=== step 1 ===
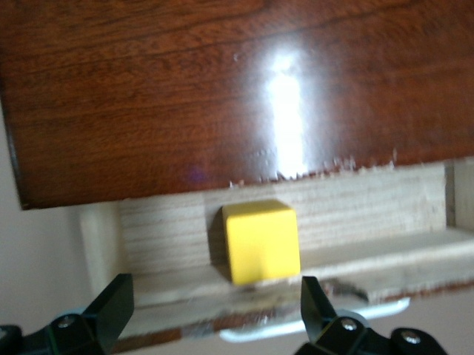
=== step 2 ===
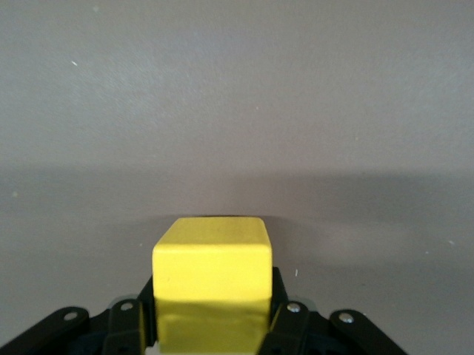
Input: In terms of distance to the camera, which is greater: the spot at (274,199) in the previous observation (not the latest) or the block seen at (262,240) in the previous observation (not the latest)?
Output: That would be the spot at (274,199) in the previous observation (not the latest).
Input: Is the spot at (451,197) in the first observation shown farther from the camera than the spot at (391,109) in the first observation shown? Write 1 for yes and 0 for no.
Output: 1
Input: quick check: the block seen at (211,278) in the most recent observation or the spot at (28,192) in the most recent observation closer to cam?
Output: The block seen at (211,278) in the most recent observation.
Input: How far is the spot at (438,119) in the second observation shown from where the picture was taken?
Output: It's 6.4 in away.
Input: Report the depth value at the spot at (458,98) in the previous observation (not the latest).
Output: About 6.6 in.
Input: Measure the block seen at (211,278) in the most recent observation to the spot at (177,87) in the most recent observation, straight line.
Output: Close to 4.4 in.
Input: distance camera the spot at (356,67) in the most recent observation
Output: That's 6.4 in.
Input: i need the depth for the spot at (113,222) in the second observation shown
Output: 7.4 in from the camera.
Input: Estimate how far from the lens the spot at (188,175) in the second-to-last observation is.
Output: Roughly 6.0 in.
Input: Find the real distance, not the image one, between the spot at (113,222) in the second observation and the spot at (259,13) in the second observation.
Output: Around 6.2 in.
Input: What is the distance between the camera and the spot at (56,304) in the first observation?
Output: I'd estimate 9.8 in.
